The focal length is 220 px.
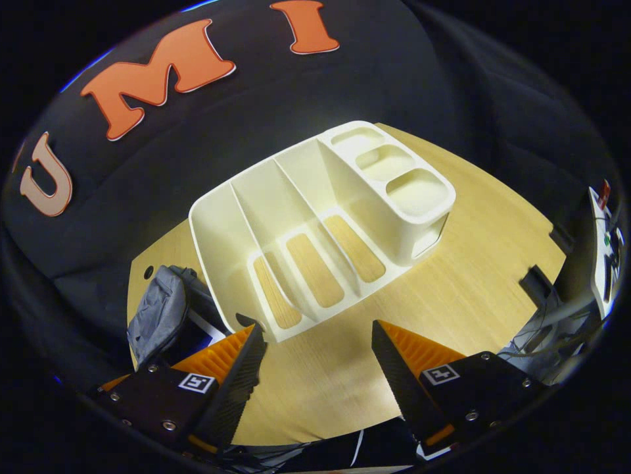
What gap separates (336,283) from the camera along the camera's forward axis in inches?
15.23

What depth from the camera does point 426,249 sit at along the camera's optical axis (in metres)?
0.34

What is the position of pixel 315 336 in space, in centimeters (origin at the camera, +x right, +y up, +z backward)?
(0.1, -20.2, -33.9)

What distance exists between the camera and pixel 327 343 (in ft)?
1.07

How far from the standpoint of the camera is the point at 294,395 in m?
0.27

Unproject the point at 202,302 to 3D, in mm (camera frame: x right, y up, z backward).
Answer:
(-241, -157, -381)

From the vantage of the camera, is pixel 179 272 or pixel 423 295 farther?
pixel 179 272

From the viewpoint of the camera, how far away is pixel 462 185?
416 millimetres

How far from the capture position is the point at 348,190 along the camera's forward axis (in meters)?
0.34

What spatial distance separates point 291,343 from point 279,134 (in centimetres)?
65.0

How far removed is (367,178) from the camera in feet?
0.88

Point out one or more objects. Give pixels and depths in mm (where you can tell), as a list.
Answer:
- bookshelf (313, 224): 449 mm
- bunched bag (158, 310)

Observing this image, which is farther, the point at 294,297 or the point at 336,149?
the point at 294,297

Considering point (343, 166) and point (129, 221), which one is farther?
point (129, 221)

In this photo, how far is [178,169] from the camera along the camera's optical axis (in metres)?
0.50

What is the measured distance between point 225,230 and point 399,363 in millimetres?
375

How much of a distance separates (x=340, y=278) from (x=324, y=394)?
9.97 inches

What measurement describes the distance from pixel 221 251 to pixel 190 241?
0.30 m
